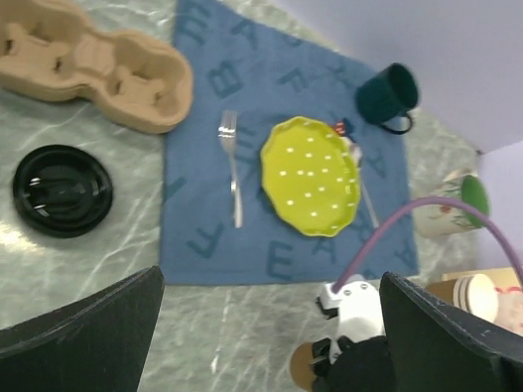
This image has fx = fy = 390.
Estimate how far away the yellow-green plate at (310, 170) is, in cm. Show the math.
Physical span ≈ 19.3 cm
Opposite edges: (283, 123), (337, 232)
Apparent span = √((337 − 283)² + (232 − 123)²) = 122 px
Distance from the camera = focal length × physical span / apparent span = 390 × 19.3 / 122 = 61.7 cm
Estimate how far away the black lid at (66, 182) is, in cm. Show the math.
Physical span ≈ 9.0 cm
Opposite edges: (42, 231), (82, 151)
Apparent span = √((82 − 42)² + (231 − 151)²) = 89 px
Distance from the camera = focal length × physical span / apparent span = 390 × 9.0 / 89 = 39.4 cm
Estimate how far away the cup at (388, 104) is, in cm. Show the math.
Physical span ≈ 11.2 cm
Opposite edges: (365, 120), (417, 86)
Apparent span = √((417 − 365)² + (120 − 86)²) = 62 px
Distance from the camera = focal length × physical span / apparent span = 390 × 11.2 / 62 = 70.5 cm
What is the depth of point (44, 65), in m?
0.412
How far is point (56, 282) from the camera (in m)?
0.415
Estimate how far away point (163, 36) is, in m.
0.530
